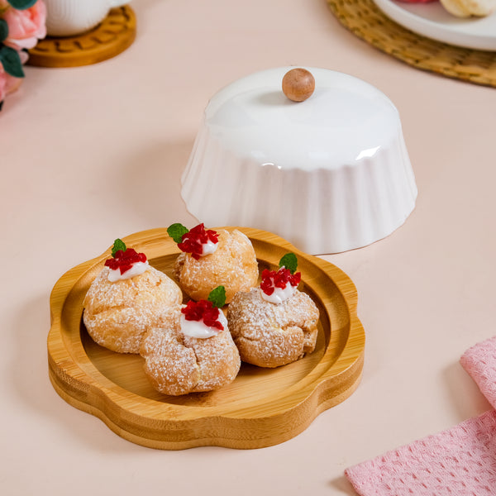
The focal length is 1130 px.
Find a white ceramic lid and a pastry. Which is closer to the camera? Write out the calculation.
White ceramic lid: pixel (302, 163), depth ≈ 84.0 cm
Pastry: pixel (126, 300), depth ≈ 76.3 cm
Depths: 76.3 < 84.0
Closer: pastry
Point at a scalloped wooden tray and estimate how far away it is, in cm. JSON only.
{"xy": [231, 403], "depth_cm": 73.8}
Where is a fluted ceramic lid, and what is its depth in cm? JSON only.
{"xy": [302, 123], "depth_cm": 85.1}
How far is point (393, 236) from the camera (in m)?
0.907
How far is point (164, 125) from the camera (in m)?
1.050
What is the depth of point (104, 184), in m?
0.972
